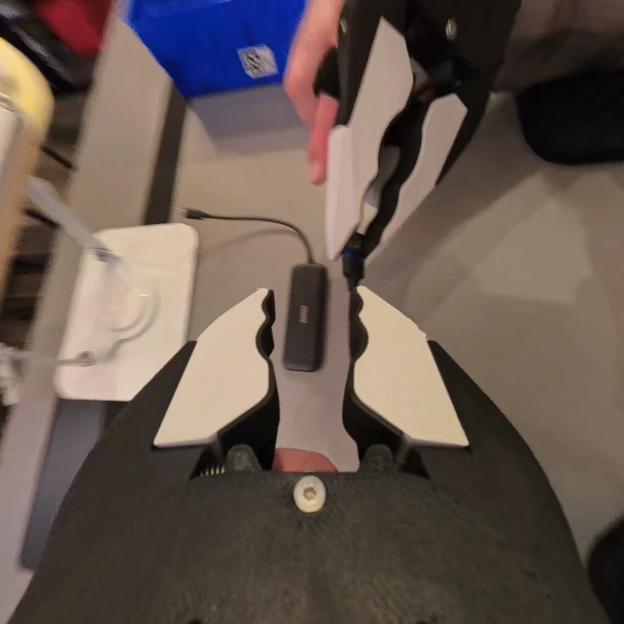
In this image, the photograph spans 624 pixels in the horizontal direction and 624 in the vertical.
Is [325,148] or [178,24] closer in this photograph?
[325,148]

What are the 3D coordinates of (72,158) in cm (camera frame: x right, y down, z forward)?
(-147.9, -95.0, 161.9)

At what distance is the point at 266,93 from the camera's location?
38.6cm

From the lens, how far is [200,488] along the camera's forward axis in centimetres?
5.0

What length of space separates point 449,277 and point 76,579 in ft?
1.019

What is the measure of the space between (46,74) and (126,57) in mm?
2102

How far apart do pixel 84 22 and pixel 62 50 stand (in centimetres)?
44.3

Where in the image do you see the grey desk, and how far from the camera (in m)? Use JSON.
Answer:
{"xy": [472, 304], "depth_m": 0.269}

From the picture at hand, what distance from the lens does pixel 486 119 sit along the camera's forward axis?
0.317 metres

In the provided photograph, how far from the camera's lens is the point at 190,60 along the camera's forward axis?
1.143 ft

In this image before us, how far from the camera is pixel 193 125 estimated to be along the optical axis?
1.294 ft

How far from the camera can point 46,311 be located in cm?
35.8

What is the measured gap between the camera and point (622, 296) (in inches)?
9.72

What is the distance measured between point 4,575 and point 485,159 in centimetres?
70.6

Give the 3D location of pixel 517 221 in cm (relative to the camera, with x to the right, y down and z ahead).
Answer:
(22.0, -9.7, 28.1)

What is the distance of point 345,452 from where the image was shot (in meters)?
0.254

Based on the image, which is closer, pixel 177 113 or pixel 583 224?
pixel 583 224
